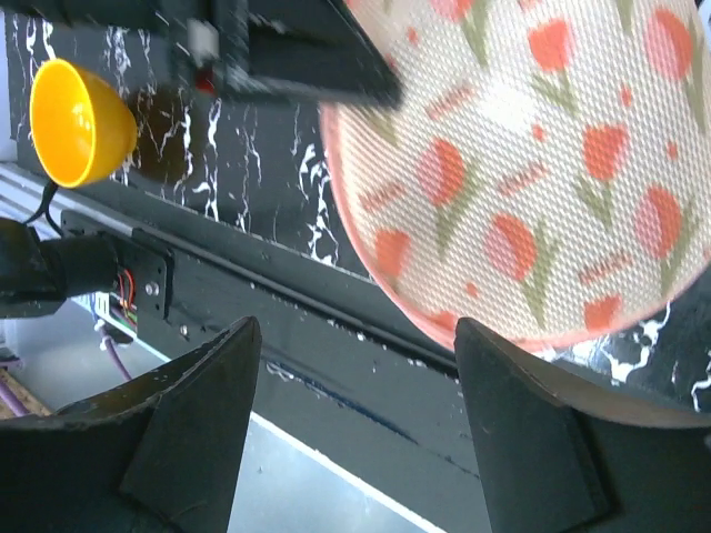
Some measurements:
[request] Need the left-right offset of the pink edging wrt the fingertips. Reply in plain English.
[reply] For the pink edging: 3.8 centimetres to the right.
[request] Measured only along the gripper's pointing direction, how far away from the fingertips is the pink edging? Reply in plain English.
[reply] Roughly 3.0 centimetres ahead of the tips.
